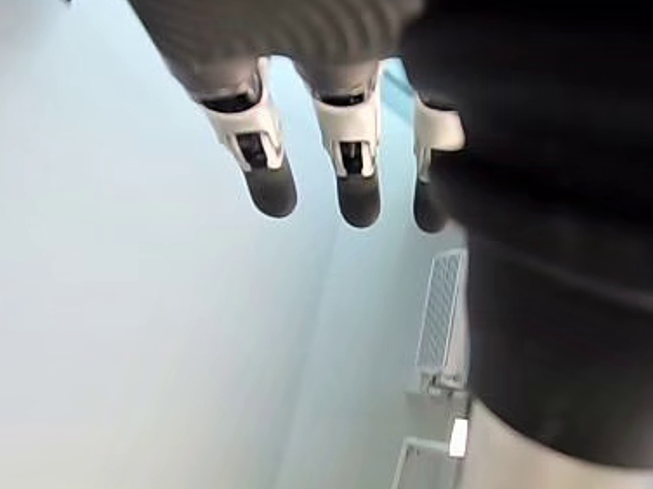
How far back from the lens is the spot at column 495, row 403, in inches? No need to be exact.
2 in
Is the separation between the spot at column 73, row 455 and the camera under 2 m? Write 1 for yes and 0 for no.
1
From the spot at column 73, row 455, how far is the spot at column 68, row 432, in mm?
55 mm
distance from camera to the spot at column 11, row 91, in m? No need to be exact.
1.38 m
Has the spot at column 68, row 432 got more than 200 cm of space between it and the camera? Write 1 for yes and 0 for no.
0
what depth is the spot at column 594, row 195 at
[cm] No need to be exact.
4 cm
